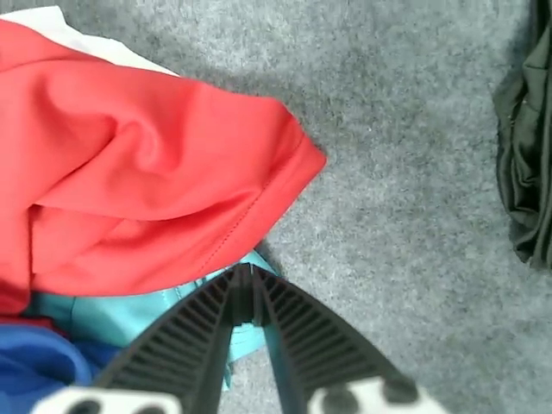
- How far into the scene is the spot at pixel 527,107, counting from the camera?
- about 17.8 cm
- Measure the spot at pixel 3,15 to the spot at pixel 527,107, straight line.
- about 26.3 cm
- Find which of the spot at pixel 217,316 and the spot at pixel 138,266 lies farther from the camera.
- the spot at pixel 138,266
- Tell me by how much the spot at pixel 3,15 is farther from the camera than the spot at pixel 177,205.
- about 3.5 cm
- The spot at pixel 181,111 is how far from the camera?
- about 17.7 cm
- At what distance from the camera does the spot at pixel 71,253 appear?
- about 16.0 cm
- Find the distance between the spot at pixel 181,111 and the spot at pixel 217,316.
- about 10.7 cm
